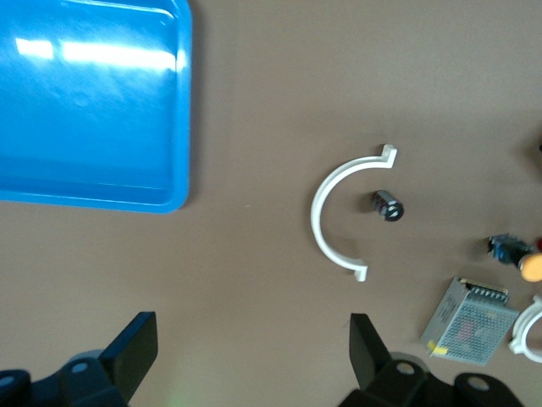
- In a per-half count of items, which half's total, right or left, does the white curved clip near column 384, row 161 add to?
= right
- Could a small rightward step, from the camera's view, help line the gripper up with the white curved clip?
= yes
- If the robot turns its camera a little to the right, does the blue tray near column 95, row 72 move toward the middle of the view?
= no
